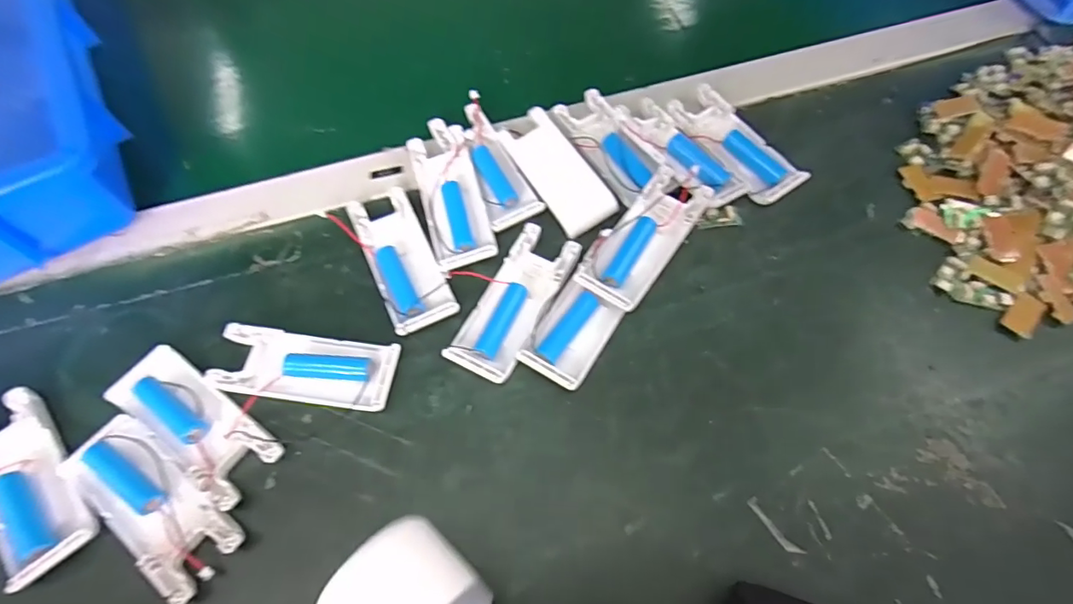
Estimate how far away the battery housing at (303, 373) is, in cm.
31.0
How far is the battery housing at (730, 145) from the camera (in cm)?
38.3
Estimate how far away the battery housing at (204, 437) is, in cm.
29.5
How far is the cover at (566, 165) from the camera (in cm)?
36.7
